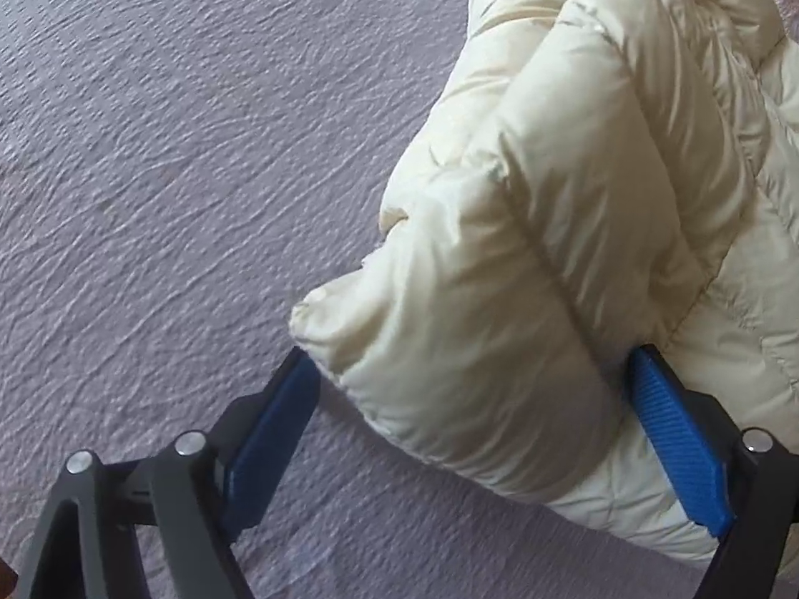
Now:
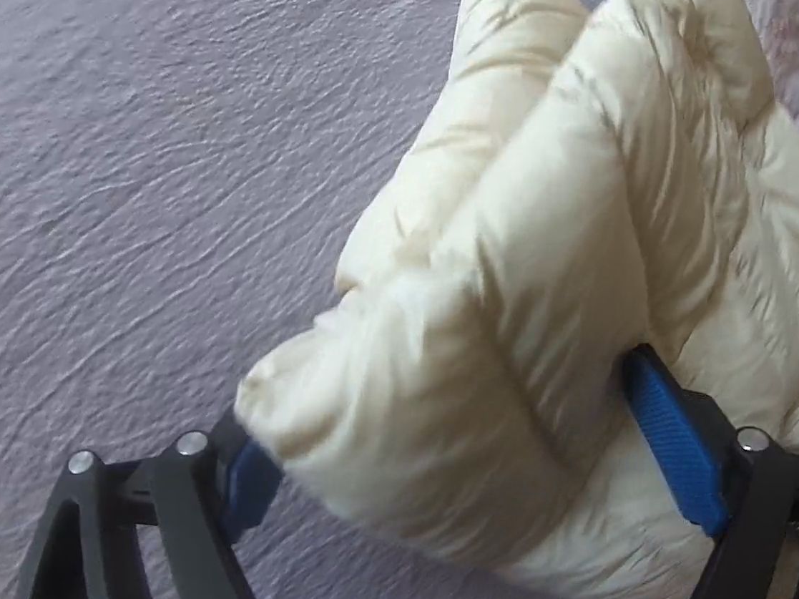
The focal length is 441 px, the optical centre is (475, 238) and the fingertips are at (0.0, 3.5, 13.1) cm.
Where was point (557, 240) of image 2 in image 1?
[572, 134]
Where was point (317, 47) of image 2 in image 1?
[343, 28]
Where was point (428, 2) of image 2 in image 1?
out of view
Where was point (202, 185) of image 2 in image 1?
[248, 155]
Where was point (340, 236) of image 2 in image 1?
[382, 186]
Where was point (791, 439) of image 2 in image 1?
out of view
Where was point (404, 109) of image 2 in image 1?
[430, 75]
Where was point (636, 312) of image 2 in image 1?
[664, 217]
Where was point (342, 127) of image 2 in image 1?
[375, 94]
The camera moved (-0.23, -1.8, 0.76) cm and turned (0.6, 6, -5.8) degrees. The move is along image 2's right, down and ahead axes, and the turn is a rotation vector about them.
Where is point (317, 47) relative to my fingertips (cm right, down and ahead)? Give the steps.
Same point in image 1: (343, 28)
Lens distortion: too large to triangulate
Depth by eye ≈ 14.4 cm
Right of the camera ≈ -5.8 cm
Down from the camera ≈ -7.0 cm
Offset = (right, down, depth) - fingertips = (-5.8, -7.0, 14.4) - (0.0, 3.5, 13.1) = (-5.8, -10.5, 1.3) cm
Between the fingers? no
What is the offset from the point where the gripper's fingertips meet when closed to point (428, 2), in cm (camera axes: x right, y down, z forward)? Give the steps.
Same point in image 1: out of view, so can't triangulate
Depth by eye ≈ 18.1 cm
Right of the camera ≈ -2.2 cm
Down from the camera ≈ -10.9 cm
Offset = (right, down, depth) - fingertips = (-2.2, -10.9, 18.1) - (0.0, 3.5, 13.1) = (-2.2, -14.4, 5.0) cm
Between the fingers? no
